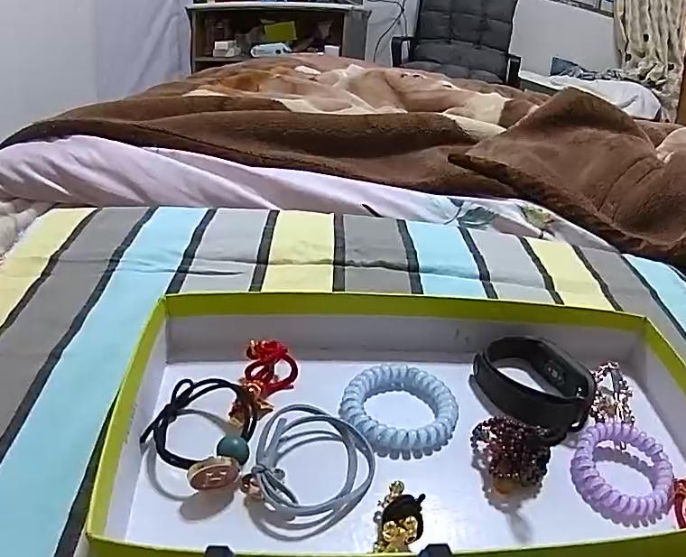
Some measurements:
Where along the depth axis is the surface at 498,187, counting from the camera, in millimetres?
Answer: Roughly 669 mm
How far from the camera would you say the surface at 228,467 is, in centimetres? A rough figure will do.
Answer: Roughly 19 cm
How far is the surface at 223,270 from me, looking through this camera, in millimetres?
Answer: Roughly 362 mm
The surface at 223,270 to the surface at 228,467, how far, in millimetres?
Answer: Roughly 188 mm
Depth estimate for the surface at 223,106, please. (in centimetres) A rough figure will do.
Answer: Roughly 82 cm
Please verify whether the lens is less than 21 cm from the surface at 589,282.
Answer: No
